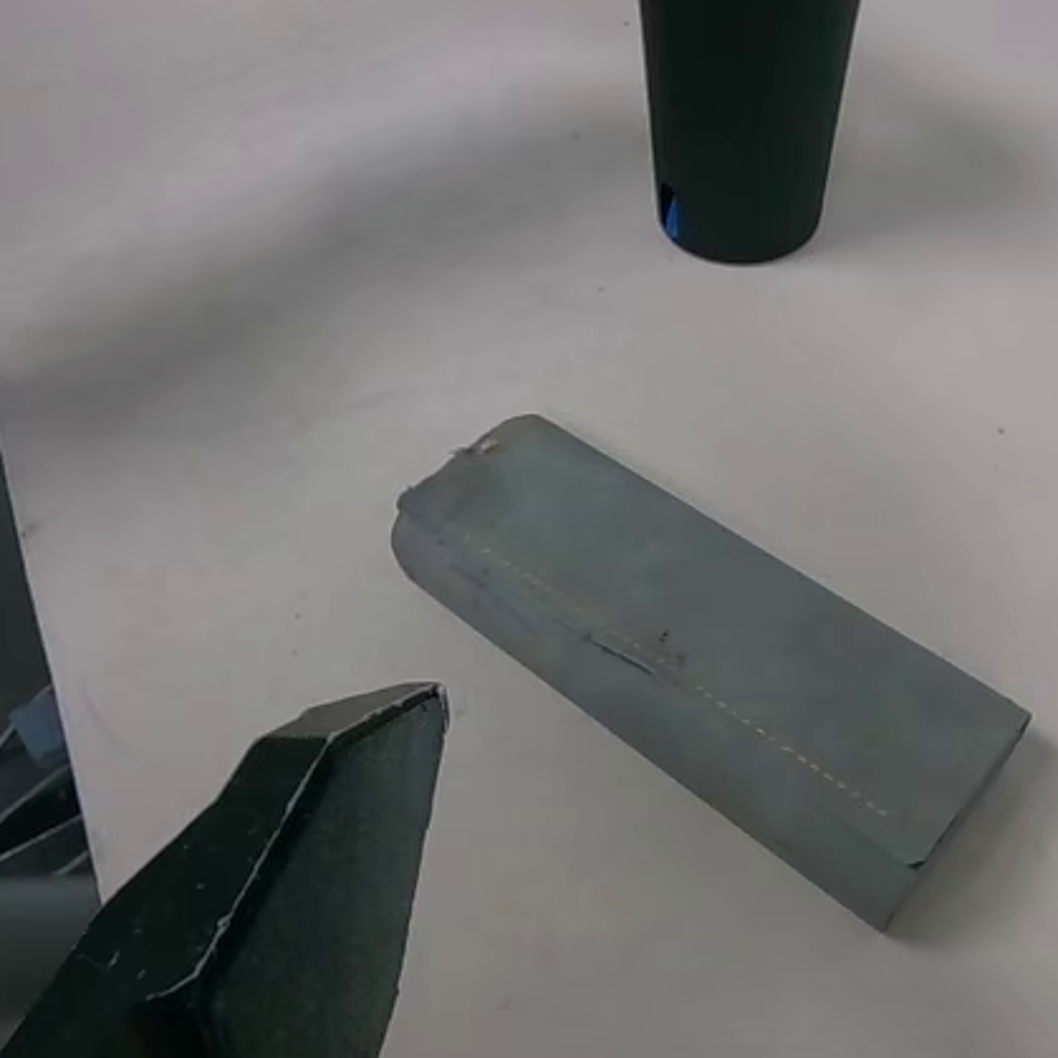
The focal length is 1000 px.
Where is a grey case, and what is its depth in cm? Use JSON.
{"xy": [809, 720], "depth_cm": 21.3}
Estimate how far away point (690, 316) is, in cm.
33.0
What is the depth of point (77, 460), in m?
0.302
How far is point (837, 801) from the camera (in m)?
0.201
